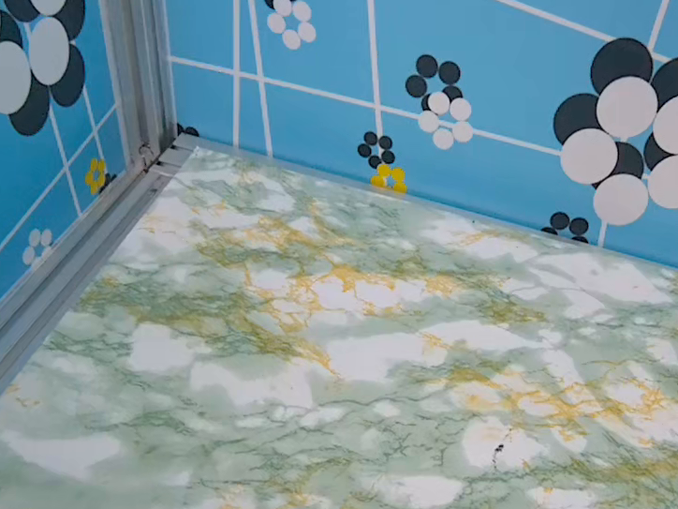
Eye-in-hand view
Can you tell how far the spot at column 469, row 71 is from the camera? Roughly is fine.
Roughly 58 cm from the viewpoint.
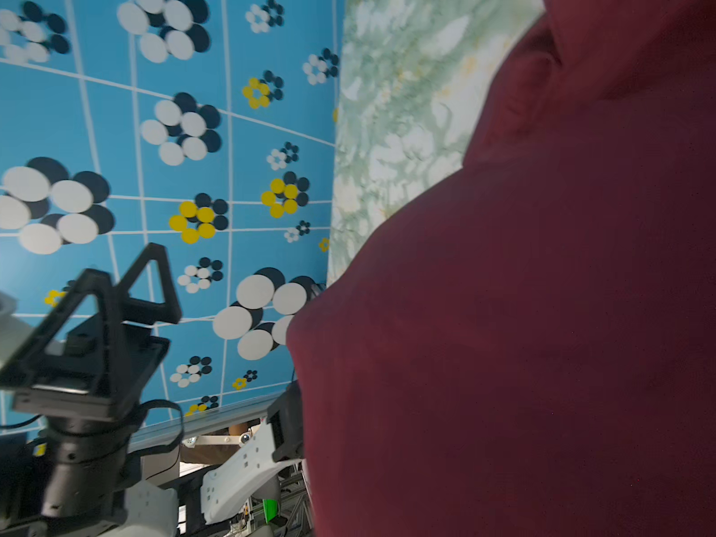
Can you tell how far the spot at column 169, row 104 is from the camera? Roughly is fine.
Roughly 48 cm from the viewpoint.
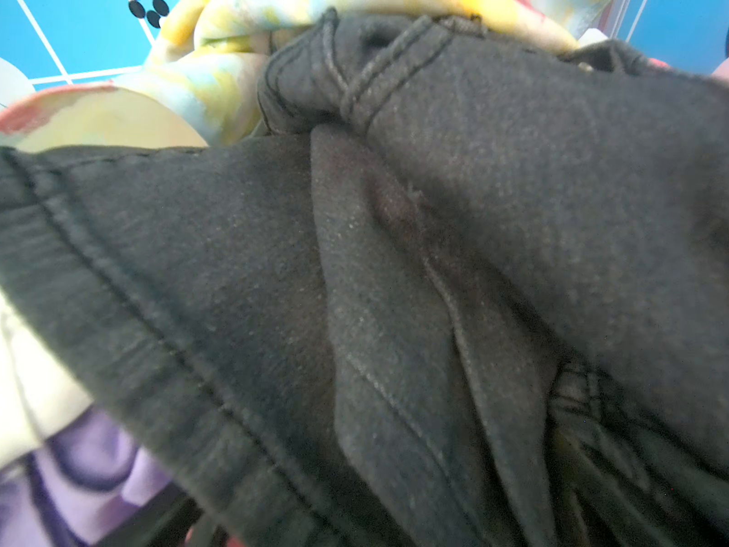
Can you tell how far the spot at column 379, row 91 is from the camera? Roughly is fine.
Roughly 6 cm from the viewpoint.
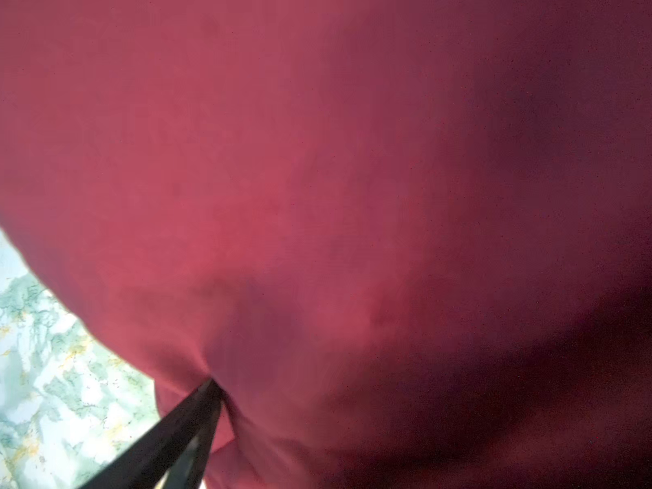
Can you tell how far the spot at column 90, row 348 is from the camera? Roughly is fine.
Roughly 28 cm from the viewpoint.
